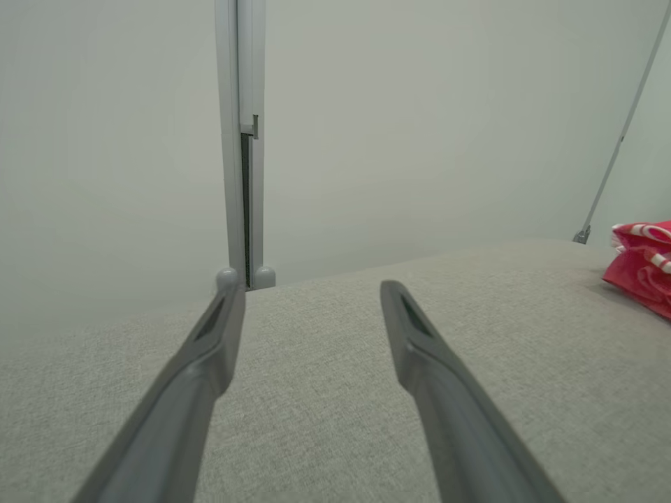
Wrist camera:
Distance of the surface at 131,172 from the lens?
About 49.6 centimeters
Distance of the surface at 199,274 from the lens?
About 61.1 centimeters
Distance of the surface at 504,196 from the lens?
About 87.5 centimeters
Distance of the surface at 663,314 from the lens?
About 33.0 centimeters
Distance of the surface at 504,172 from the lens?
About 84.0 centimeters
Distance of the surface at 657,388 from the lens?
About 23.7 centimeters
